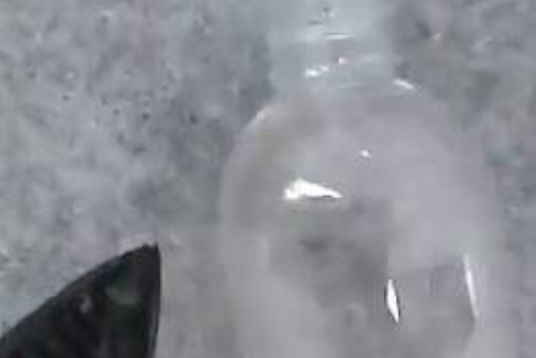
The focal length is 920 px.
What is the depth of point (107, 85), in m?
0.155
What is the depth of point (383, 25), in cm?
16.0
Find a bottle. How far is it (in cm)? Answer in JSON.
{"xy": [360, 225], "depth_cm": 16.0}
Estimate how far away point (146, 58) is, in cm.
15.5
